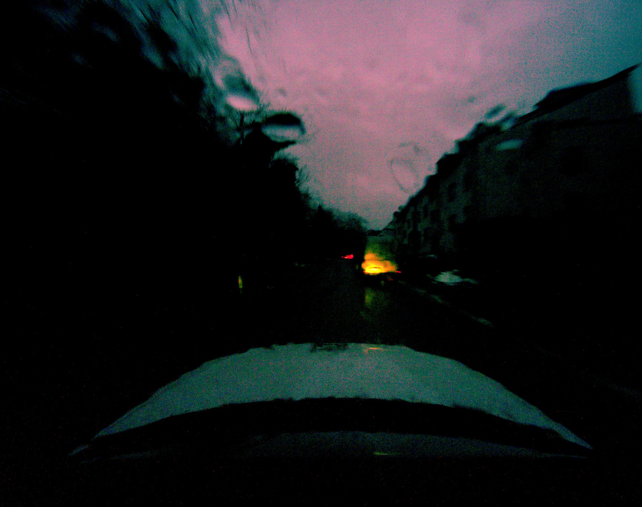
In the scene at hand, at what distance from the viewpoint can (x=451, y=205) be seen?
21.5 m

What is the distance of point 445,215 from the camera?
2300 centimetres

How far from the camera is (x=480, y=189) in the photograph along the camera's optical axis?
55.4 feet

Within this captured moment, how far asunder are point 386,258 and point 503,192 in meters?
10.8

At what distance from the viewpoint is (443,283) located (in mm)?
11851

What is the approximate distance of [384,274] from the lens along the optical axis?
12809mm

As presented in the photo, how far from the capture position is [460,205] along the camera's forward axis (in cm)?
1972

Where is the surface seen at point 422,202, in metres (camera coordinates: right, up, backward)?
(12.17, 6.13, -30.07)

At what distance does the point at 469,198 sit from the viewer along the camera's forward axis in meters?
18.3

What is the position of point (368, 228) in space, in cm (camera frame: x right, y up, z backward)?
(235, 125, -1304)

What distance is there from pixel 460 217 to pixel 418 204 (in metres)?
12.6

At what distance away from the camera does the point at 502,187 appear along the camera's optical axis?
1672cm

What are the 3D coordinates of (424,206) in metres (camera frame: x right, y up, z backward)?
(12.50, 5.69, -30.45)

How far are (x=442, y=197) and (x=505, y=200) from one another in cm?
724

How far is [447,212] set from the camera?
22455mm
